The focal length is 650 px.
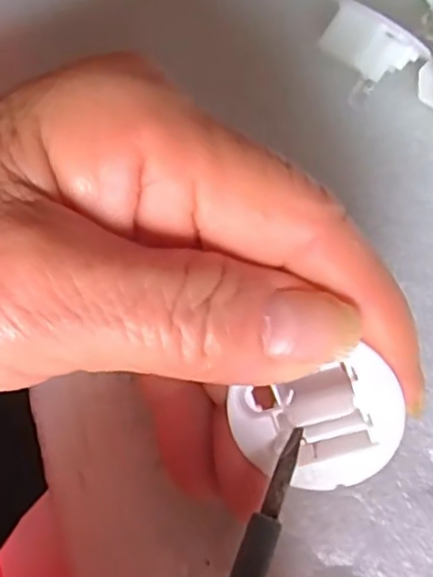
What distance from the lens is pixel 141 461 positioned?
15.5 cm

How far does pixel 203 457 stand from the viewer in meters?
0.141

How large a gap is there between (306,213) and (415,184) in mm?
86

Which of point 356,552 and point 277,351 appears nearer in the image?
point 277,351

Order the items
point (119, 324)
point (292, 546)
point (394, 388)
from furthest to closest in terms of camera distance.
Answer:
point (292, 546) > point (394, 388) > point (119, 324)

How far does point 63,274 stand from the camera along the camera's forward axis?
0.099 metres

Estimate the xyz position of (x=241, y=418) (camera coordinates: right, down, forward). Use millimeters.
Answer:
(5, 26, 132)

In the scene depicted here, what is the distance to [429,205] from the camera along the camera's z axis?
0.613 feet

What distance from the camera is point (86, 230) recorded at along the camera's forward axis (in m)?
0.105

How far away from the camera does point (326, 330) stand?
0.118 metres

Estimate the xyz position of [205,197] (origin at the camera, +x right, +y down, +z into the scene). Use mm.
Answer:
(-2, -16, 112)

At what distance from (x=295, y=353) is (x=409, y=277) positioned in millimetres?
70

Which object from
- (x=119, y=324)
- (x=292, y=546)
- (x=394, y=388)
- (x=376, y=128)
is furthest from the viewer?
(x=376, y=128)

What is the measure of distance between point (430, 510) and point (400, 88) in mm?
119

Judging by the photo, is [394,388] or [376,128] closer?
[394,388]

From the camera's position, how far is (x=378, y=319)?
0.404 ft

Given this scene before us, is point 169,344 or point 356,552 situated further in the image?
point 356,552

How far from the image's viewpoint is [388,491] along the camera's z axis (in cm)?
15.6

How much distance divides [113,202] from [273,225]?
0.094ft

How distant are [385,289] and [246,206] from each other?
0.030m

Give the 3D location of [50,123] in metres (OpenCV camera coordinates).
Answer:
(-0.028, -0.028, 0.106)

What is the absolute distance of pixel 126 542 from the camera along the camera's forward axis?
0.488 feet
